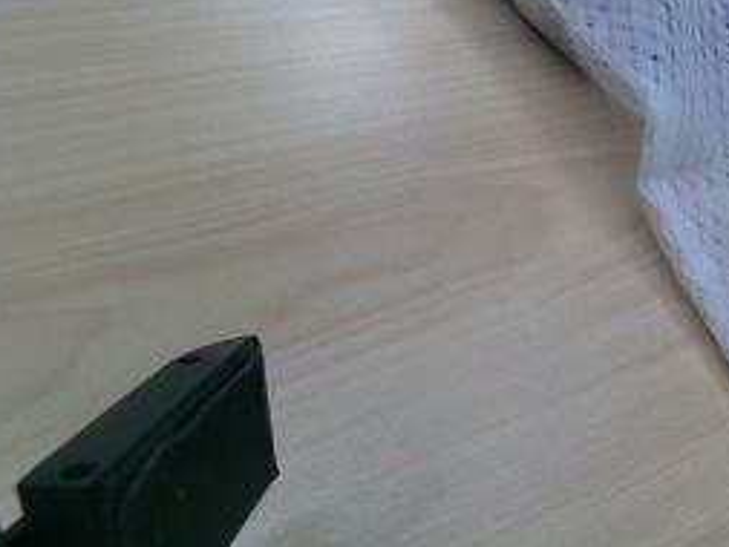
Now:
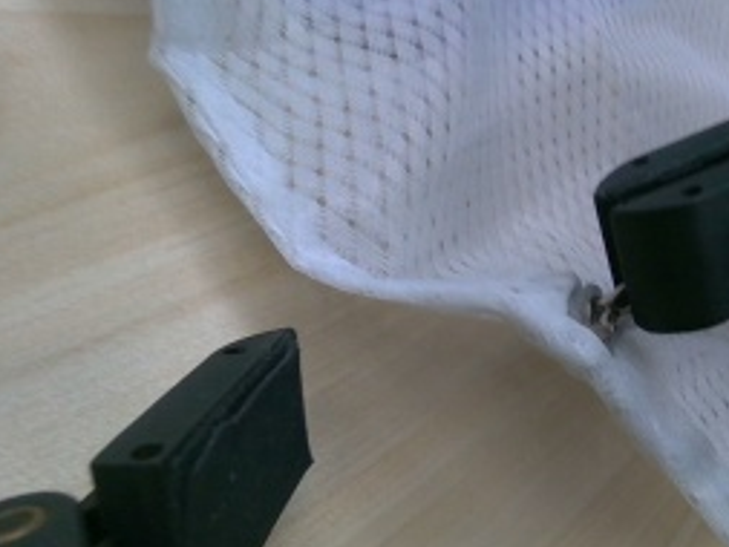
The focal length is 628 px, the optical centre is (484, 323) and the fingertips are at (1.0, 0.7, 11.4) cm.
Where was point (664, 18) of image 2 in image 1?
out of view
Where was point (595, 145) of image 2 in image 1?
out of view
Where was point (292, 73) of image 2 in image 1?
[717, 189]
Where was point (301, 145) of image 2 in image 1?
[728, 248]
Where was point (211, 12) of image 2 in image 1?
[677, 151]
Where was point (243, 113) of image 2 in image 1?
[690, 224]
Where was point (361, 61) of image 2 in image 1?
out of view
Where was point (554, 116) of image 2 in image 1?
out of view
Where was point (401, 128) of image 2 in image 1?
out of view
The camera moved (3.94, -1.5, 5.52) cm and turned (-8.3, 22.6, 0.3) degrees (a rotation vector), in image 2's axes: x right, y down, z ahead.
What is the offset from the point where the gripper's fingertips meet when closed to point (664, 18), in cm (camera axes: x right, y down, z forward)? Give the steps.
Match in image 1: out of view, so can't triangulate
Depth by eye ≈ 25.6 cm
Right of the camera = (x - centre x) · depth / focal length = (664 - 484) · 25.6 / 628 = 7.3 cm
Down from the camera = (y - centre y) · depth / focal length = (18 - 323) · 25.6 / 628 = -12.4 cm
Offset = (right, down, depth) - fingertips = (7.3, -12.4, 25.6) - (1.0, 0.7, 11.4) = (6.3, -13.1, 14.2) cm
Would closing now pinch that exact spot? no
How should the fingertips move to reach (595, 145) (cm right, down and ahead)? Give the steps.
Match in image 1: out of view, so can't triangulate
Depth by eye ≈ 20.3 cm
Right of the camera = (x - centre x) · depth / focal length = (595 - 484) · 20.3 / 628 = 3.6 cm
Down from the camera = (y - centre y) · depth / focal length = (145 - 323) · 20.3 / 628 = -5.8 cm
Offset = (right, down, depth) - fingertips = (3.6, -5.8, 20.3) - (1.0, 0.7, 11.4) = (2.6, -6.5, 8.9) cm
Would closing now pinch that exact spot? no
